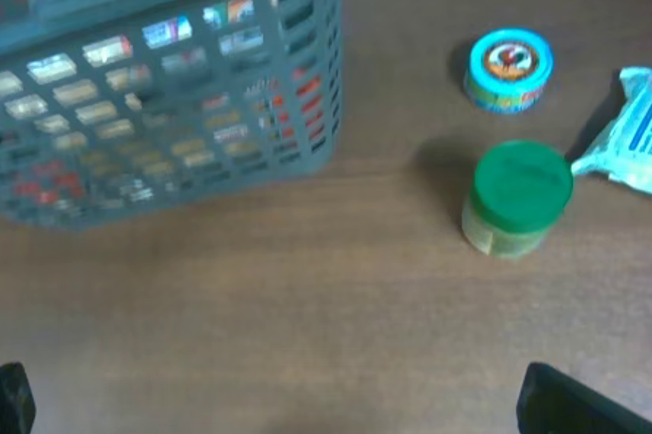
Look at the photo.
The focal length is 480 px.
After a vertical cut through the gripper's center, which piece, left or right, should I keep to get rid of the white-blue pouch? left
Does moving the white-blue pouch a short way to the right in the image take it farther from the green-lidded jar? yes
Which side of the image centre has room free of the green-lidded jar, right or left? left
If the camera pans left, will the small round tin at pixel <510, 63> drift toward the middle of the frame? no
